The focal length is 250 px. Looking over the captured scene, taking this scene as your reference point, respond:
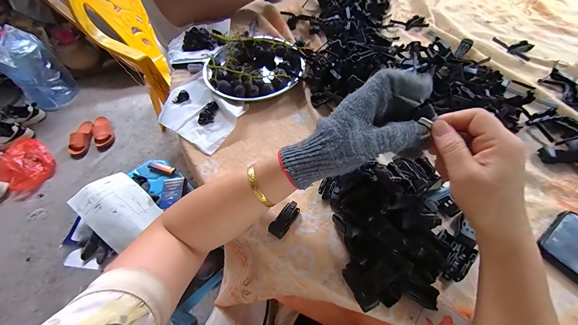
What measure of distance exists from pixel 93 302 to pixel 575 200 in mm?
547

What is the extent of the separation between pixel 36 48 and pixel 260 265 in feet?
7.035

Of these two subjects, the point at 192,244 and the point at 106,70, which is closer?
the point at 192,244

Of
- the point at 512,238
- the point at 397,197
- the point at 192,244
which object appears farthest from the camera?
the point at 192,244

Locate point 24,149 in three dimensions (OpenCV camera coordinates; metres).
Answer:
(-1.525, -0.077, 1.460)

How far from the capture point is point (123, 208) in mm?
607

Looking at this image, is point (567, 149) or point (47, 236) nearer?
point (567, 149)

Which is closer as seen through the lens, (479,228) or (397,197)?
(479,228)

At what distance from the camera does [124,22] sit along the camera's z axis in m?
1.230

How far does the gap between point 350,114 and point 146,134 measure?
65.26 inches

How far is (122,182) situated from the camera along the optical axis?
644 millimetres

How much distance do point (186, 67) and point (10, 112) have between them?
6.576ft

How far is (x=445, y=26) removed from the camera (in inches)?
21.82

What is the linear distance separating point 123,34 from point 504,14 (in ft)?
4.954

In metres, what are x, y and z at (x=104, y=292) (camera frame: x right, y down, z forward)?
(-0.160, 0.113, 0.220)

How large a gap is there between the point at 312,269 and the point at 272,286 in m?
0.082

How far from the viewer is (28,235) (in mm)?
1244

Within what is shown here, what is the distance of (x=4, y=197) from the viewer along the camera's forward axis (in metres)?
1.368

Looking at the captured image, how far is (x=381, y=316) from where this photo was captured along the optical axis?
0.268 m

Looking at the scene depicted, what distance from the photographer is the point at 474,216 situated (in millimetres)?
207

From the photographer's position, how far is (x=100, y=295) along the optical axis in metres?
0.218

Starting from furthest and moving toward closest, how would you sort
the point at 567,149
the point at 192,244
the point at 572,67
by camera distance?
the point at 572,67
the point at 567,149
the point at 192,244

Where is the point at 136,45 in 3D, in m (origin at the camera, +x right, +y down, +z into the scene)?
(-0.802, -0.614, 1.330)
